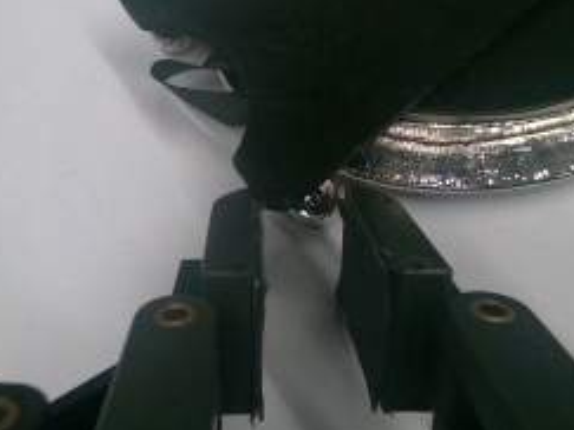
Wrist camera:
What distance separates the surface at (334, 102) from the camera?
9.0 cm
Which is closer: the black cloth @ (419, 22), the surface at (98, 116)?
The black cloth @ (419, 22)
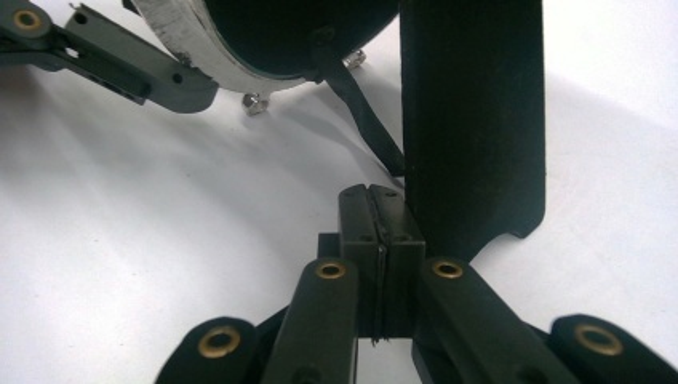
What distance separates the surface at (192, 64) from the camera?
10.7 cm
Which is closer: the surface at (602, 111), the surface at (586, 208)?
The surface at (586, 208)
